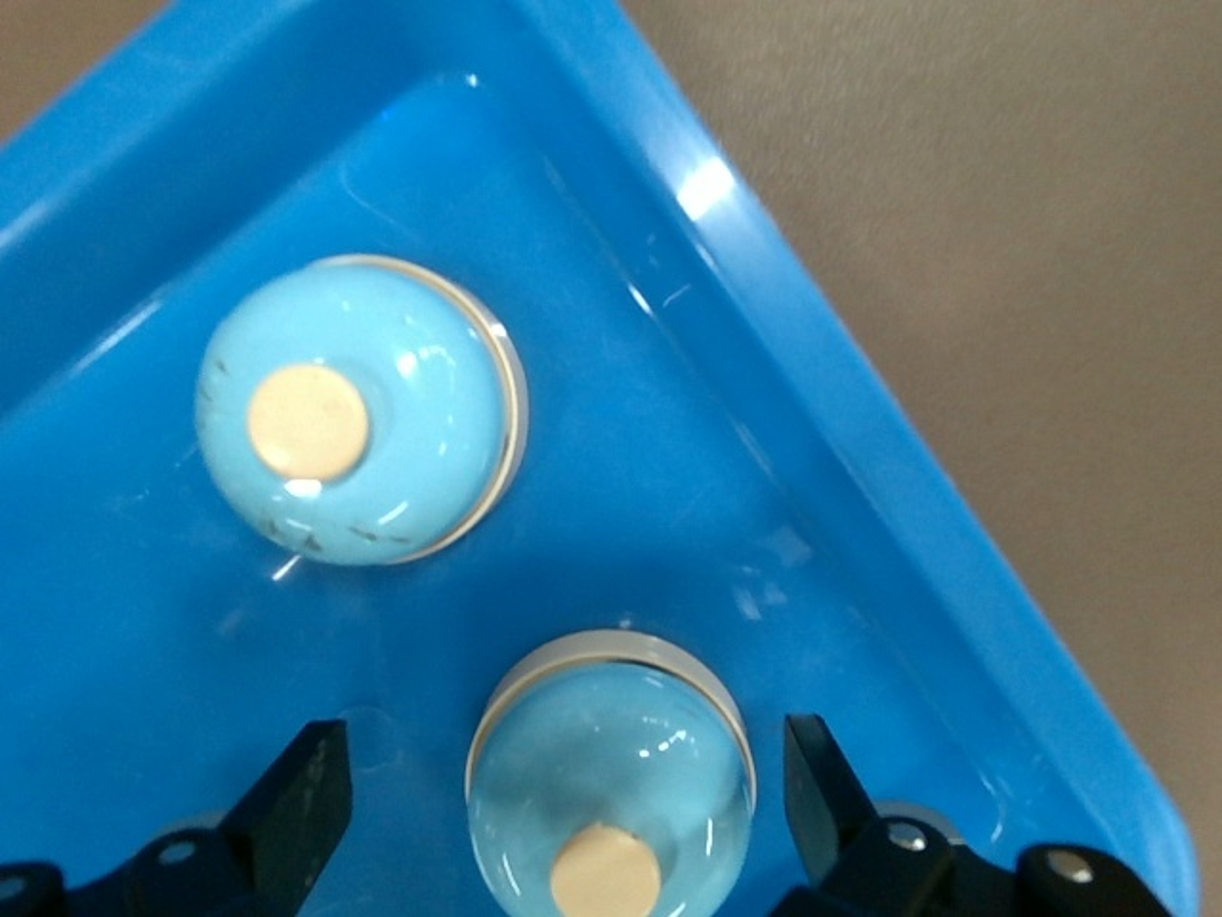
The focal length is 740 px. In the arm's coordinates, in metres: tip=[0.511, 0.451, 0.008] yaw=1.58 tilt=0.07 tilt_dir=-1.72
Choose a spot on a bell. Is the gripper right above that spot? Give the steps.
Bell: at (611, 784)
Spot straight below the gripper: (566, 730)
Error right in the image ~ 0.012 m
Error up in the image ~ 0.003 m
Image right, in the arm's axes = (cos(yaw), sin(yaw)) = (cos(1.58), sin(1.58)) = (-0.009, 1.000)
Image up, in the arm's axes = (-sin(yaw), cos(yaw)) = (-1.000, -0.009)
Move = error right * image right + error up * image up = 0.012 * (-0.009, 1.000) + 0.003 * (-1.000, -0.009) = (-0.003, 0.012) m
Target = tip + move = (0.511, 0.451) + (-0.003, 0.012) = (0.508, 0.463) m
Length of the move = sqrt((-0.003)**2 + 0.012**2) = 0.012 m
Lined up (within 0.02 m)? 0.012 < 0.02, so yes
